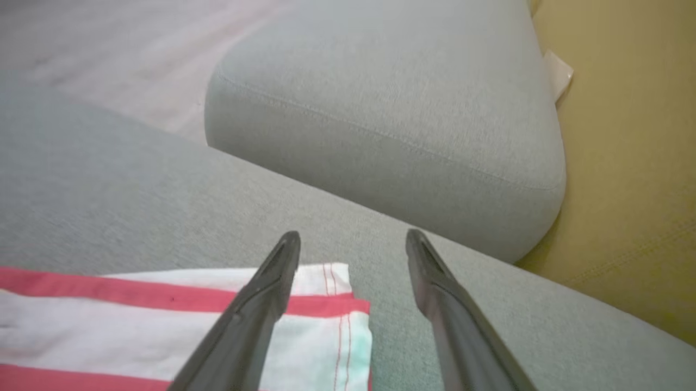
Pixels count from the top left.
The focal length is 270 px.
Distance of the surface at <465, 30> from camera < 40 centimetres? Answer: no
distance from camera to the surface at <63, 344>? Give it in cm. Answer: 12.9 centimetres
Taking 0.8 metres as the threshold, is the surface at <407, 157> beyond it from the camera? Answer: no
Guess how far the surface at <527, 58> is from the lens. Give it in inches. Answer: 20.6 inches
